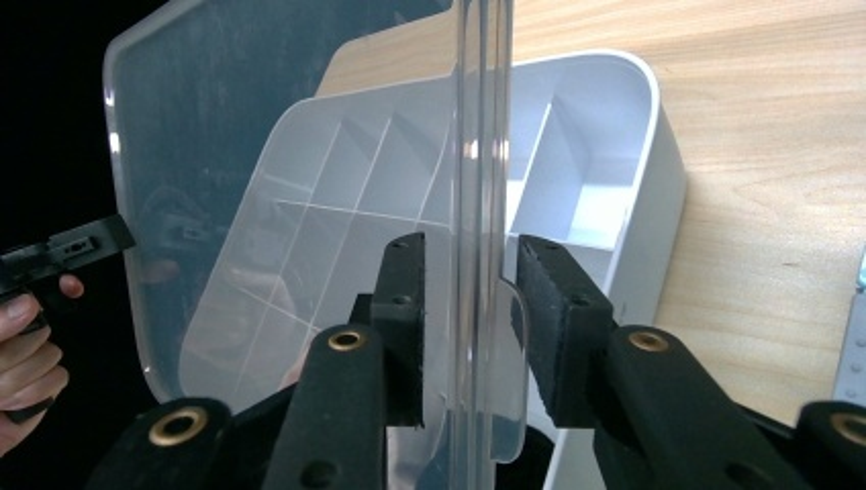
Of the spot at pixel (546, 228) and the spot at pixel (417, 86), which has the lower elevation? The spot at pixel (546, 228).
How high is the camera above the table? 227 millimeters.
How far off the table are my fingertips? 139 millimeters.
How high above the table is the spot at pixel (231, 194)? 129 millimeters.
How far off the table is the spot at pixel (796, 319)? 0 millimeters.
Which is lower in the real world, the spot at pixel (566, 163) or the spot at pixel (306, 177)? The spot at pixel (566, 163).
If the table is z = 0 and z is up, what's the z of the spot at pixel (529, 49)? 0 millimeters.
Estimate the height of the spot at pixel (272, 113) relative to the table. 140 millimeters.
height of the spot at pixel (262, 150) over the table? 134 millimeters.
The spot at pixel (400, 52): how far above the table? 139 millimeters.
